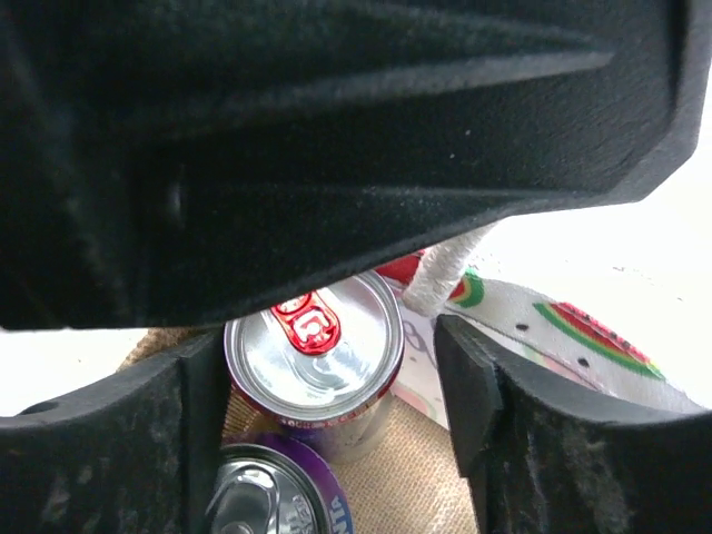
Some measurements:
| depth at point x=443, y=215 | 6.1 cm. |
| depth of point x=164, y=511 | 9.0 cm. |
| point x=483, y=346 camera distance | 11.2 cm. |
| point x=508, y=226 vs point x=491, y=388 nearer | Point x=491, y=388. |
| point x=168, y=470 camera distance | 9.2 cm. |
